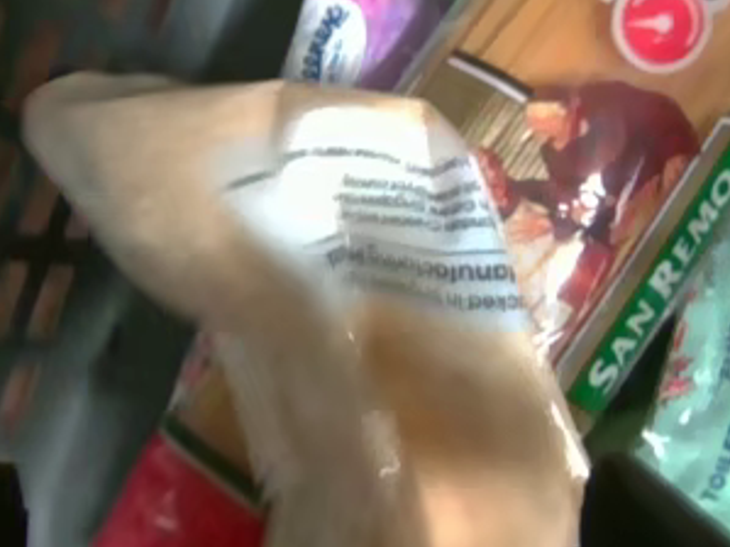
Please tell me the depth of point [596, 50] as seen from the camera. I need it in millimeters. -> 172 millimeters
the depth at point [367, 76] in millimeters? -> 201 millimeters
How much farther from the camera is point [670, 350] than point [521, 106] in millimeters? -> 30 millimeters
What is the true 3D distance from point [670, 350] to point [521, 106] in millimeters? -> 73 millimeters
Which is at less depth: point [499, 130] or point [679, 443]? -> point [499, 130]
What is the depth value of point [694, 355] in millimeters? -> 205 millimeters
